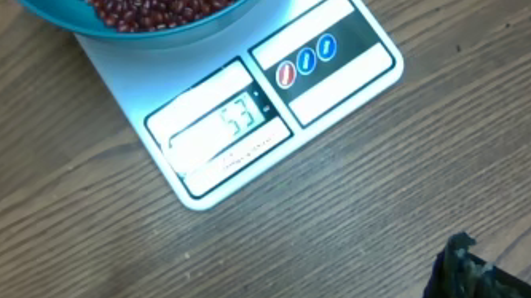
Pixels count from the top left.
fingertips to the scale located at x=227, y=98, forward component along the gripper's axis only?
19.5 cm from the fingertips.
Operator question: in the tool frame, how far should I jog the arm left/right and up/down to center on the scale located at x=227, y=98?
Go 2.1 cm to the right and 6.3 cm down.
